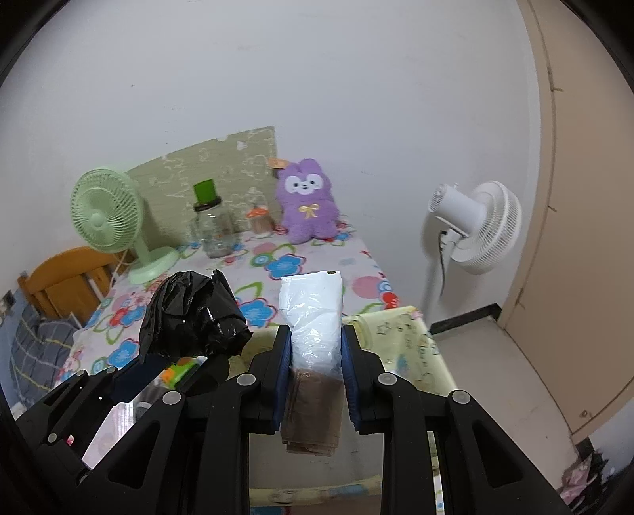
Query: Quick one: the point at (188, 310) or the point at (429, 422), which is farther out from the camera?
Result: The point at (188, 310)
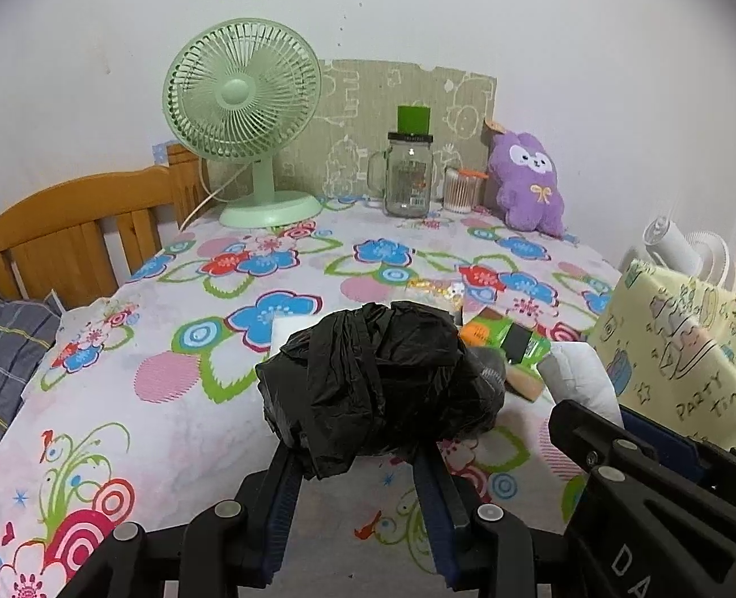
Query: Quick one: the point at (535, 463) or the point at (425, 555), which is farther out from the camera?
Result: The point at (535, 463)
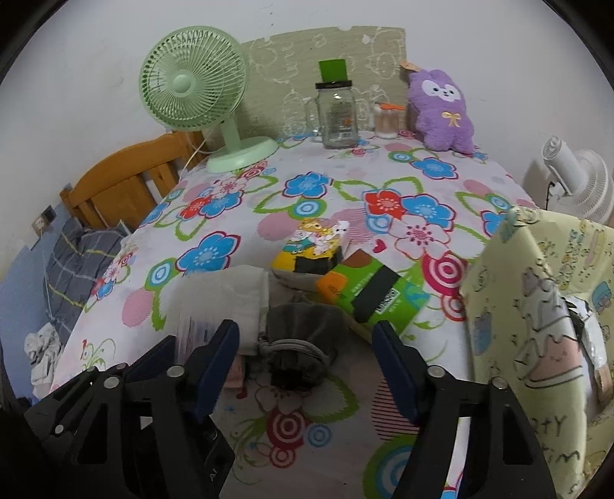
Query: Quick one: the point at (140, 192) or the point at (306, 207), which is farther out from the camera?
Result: The point at (140, 192)
